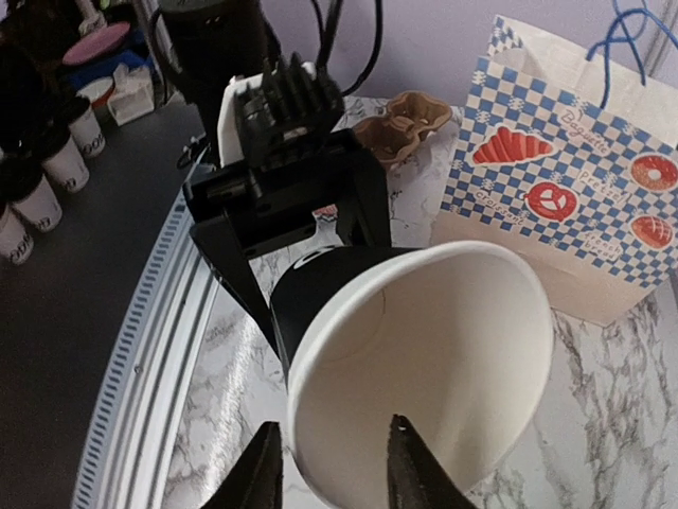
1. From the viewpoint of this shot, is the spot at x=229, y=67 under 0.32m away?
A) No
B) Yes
B
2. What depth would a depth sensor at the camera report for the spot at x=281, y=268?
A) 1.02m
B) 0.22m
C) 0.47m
C
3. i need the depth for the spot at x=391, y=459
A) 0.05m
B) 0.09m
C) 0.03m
B
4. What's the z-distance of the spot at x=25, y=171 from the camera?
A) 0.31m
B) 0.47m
B
